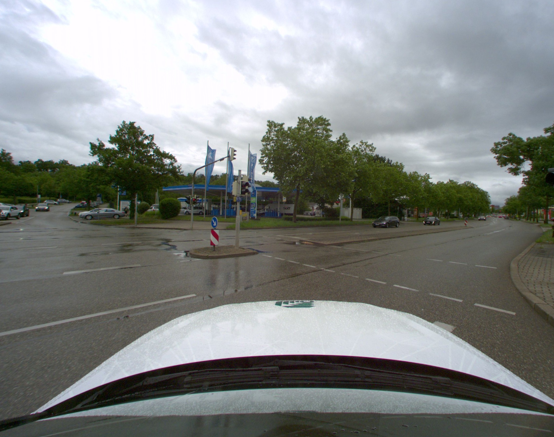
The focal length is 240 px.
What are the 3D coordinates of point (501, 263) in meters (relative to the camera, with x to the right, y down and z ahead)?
(7.27, 1.43, 7.28)

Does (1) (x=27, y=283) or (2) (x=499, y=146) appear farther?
(2) (x=499, y=146)

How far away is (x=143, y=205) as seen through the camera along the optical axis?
130ft

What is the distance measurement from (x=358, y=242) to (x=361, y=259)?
5.88m

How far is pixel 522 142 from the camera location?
784 inches

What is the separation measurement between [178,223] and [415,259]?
23.1m

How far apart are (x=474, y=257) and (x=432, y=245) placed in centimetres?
302

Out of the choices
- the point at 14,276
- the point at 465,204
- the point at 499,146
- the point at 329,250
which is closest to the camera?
the point at 14,276

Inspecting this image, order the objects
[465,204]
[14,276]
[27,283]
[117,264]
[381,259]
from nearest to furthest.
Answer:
[27,283], [14,276], [117,264], [381,259], [465,204]

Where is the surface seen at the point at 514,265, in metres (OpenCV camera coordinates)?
(6.70, 1.32, 6.31)

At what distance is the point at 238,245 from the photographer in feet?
32.2

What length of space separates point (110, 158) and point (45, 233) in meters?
12.3

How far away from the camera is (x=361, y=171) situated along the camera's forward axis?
31.9m

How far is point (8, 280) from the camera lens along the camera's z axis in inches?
211

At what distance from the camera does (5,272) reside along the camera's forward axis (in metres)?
5.90

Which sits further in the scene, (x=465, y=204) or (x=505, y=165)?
(x=465, y=204)

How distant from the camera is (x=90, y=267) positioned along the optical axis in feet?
21.1

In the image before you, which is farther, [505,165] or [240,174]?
[505,165]

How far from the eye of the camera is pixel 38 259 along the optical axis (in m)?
7.32

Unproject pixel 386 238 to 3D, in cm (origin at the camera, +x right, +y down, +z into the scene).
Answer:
(715, 127, 1509)

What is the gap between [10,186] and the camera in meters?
57.8

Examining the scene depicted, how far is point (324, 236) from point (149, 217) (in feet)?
76.7

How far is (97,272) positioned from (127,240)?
7.04 meters
